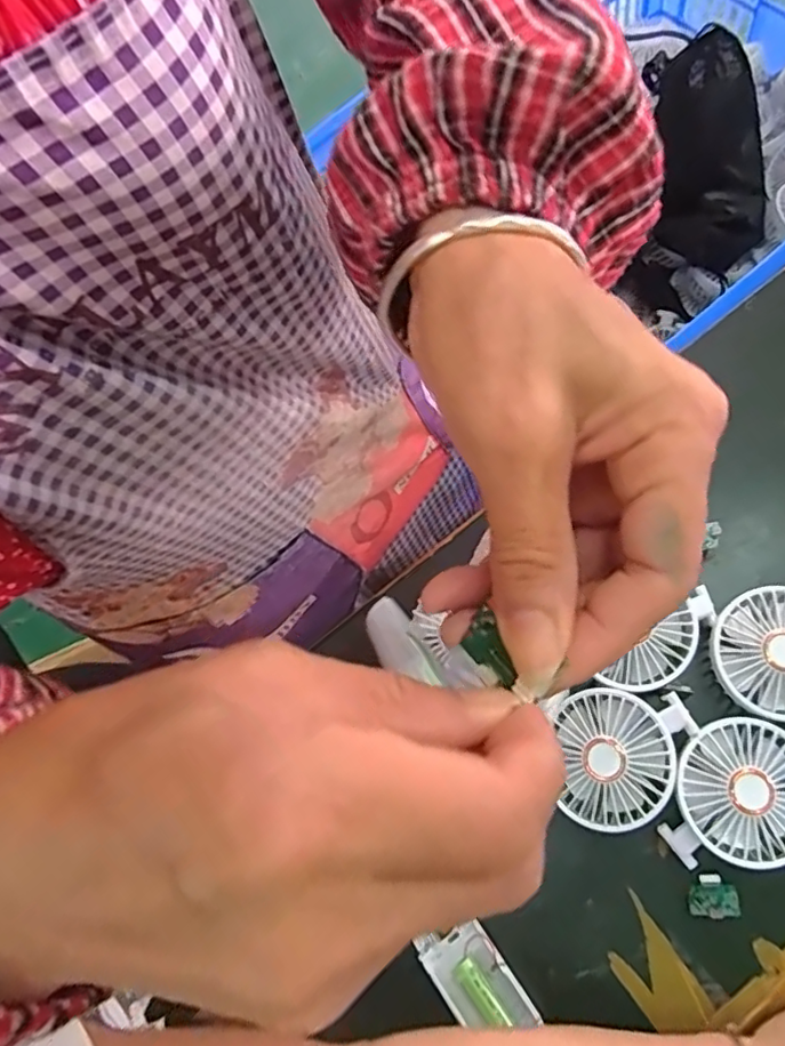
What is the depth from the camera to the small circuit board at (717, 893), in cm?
41.5
